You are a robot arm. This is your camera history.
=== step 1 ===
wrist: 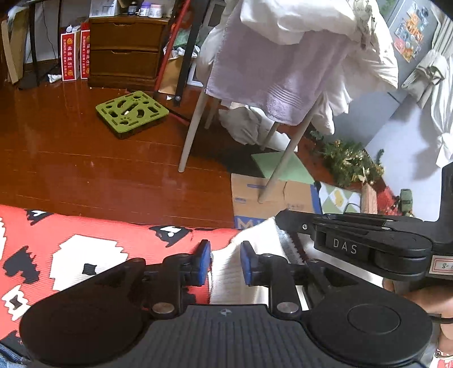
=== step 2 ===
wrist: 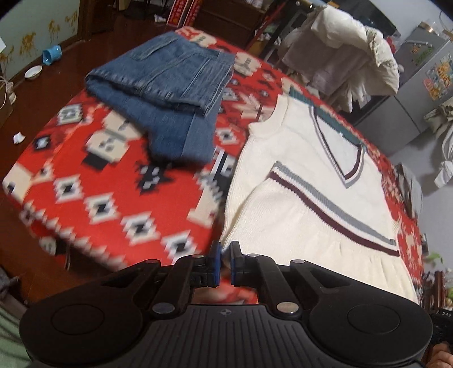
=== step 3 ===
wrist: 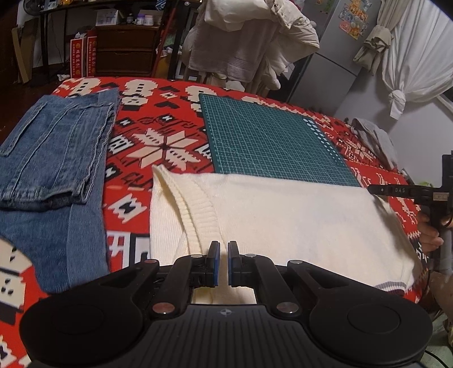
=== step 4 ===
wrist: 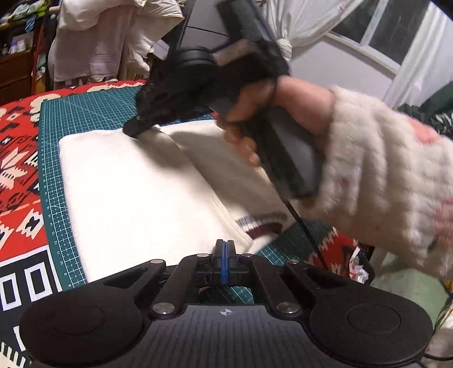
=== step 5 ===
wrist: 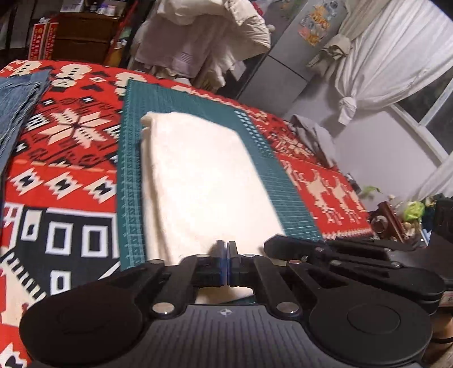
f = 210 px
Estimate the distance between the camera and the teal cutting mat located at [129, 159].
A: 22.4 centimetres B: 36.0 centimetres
A
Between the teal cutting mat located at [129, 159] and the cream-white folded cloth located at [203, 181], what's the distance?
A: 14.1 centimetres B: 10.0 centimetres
B
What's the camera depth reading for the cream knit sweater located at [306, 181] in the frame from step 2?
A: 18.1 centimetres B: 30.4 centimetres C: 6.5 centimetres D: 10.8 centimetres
B
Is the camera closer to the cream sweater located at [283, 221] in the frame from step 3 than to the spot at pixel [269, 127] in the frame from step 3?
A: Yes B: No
A
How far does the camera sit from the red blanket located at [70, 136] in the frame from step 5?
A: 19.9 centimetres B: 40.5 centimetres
A
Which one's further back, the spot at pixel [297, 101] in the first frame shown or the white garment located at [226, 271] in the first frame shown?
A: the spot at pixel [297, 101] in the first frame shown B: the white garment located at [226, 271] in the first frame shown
A
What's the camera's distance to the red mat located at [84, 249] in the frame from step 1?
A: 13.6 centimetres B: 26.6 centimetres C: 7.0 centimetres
A
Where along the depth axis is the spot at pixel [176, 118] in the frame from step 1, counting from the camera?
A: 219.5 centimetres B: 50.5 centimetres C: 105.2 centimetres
C
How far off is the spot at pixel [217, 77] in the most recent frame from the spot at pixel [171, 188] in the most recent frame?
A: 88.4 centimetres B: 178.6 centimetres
A
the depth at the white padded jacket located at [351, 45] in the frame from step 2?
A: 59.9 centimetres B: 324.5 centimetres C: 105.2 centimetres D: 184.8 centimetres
A
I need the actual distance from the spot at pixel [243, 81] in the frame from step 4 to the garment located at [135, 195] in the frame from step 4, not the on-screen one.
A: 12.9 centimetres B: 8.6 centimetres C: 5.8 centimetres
A
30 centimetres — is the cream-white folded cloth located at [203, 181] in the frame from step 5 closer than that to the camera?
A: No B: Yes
B
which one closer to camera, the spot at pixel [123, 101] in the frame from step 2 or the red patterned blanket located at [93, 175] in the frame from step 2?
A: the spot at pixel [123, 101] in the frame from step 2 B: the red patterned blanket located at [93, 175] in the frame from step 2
B
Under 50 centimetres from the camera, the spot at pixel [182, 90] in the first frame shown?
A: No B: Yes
A
